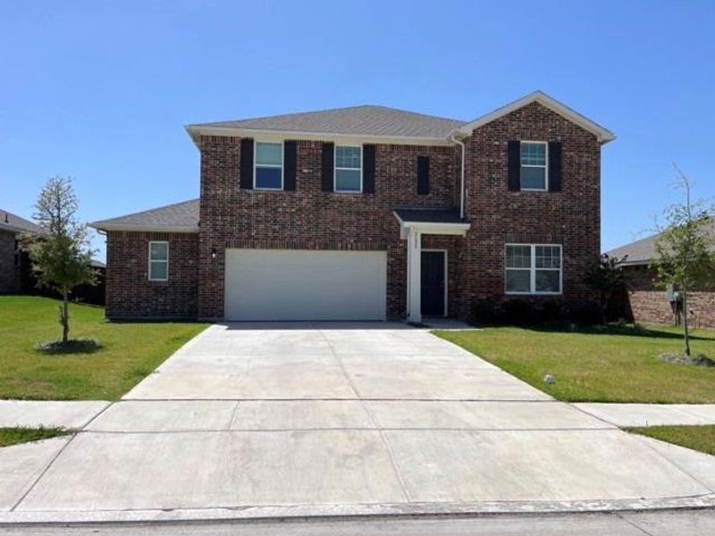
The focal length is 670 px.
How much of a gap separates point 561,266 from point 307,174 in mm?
8476

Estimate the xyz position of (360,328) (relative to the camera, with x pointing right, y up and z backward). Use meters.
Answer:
(0.09, -1.67, -18.66)

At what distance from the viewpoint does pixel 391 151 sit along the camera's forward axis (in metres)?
21.5

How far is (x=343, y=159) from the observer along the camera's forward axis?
21.4 meters

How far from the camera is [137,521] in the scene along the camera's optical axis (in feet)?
17.4

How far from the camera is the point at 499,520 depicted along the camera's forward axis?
18.2ft

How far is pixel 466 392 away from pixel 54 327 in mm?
14085

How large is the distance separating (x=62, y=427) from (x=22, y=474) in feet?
4.48

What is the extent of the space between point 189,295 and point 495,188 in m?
10.4

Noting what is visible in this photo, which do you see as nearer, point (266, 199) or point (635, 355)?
point (635, 355)

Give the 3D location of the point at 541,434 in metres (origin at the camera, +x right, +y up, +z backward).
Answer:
(2.13, -1.93, -7.80)

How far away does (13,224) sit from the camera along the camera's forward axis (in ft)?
114

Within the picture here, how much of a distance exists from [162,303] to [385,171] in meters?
8.39

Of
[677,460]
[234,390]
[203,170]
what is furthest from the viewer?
[203,170]

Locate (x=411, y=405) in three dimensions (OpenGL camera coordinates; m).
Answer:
(0.73, -1.84, -9.03)

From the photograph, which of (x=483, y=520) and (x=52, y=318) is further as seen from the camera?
(x=52, y=318)

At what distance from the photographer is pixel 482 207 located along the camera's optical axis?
811 inches

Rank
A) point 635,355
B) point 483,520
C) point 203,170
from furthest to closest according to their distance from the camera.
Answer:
point 203,170, point 635,355, point 483,520

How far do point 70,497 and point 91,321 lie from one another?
17144 millimetres

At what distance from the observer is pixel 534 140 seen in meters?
21.0

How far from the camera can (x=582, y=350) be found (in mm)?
14336

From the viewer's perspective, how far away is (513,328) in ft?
63.5

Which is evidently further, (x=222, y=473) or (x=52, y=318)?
(x=52, y=318)
